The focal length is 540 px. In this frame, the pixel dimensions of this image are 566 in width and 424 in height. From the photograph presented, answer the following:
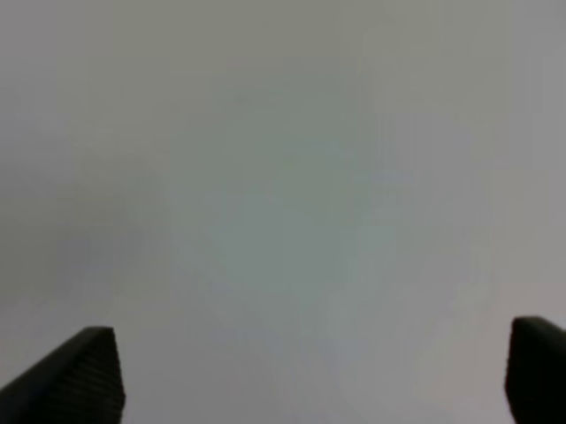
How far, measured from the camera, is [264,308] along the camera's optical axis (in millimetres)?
384

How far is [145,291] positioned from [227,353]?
0.07 metres

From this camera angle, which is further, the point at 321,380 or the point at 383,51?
the point at 383,51

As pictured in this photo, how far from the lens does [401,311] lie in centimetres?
38.8

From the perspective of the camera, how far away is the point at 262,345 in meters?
0.38

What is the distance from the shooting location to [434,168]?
429mm

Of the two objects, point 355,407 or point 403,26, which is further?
point 403,26

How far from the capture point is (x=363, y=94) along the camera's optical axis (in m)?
0.45

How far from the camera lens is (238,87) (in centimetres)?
44.6

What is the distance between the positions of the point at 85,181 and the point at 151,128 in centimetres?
6.5

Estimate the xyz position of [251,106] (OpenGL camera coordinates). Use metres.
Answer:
(-0.025, 0.084, -0.440)

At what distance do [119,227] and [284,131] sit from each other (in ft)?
0.49

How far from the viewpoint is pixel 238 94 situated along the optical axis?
1.455 ft

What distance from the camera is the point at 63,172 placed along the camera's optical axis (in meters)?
0.41

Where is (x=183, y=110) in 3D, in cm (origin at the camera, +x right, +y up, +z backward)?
(-8.0, 7.9, -43.6)

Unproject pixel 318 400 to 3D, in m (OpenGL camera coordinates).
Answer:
(0.025, -0.129, -0.364)

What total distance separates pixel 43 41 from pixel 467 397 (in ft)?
1.41

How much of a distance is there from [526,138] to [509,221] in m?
0.08

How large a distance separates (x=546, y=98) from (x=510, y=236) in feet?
0.43

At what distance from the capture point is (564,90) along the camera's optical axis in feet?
1.52
